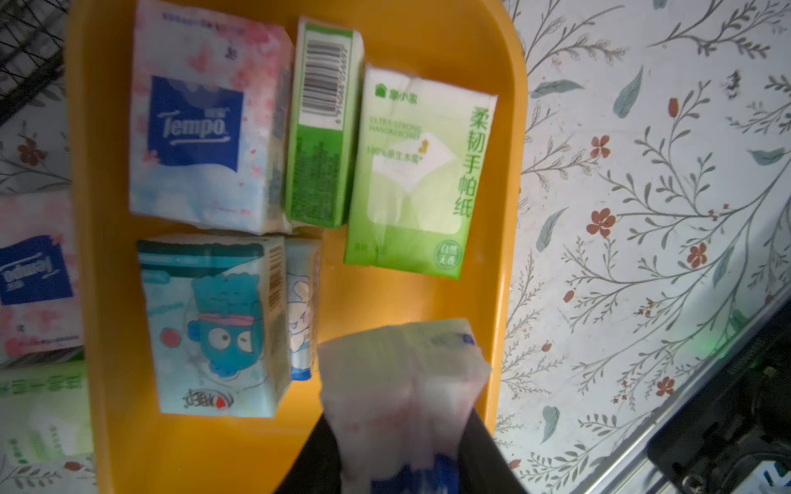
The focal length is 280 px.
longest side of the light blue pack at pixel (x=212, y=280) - 0.074 metres
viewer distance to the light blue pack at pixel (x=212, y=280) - 0.108 metres
